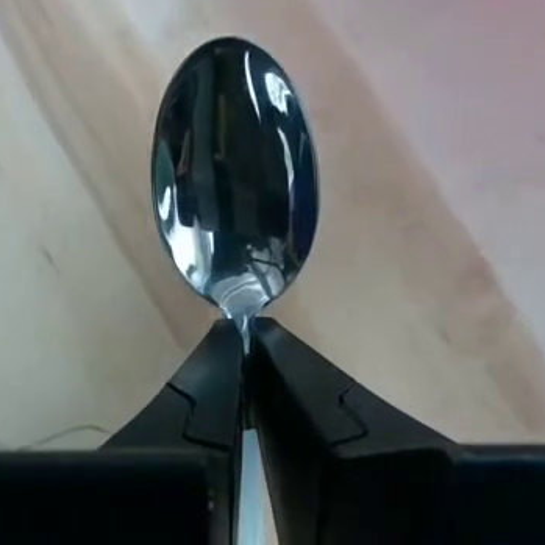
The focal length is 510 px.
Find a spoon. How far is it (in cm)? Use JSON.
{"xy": [235, 164], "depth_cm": 10.2}
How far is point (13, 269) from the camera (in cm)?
13.8
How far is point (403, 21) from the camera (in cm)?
12.8
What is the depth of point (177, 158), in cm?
10.5
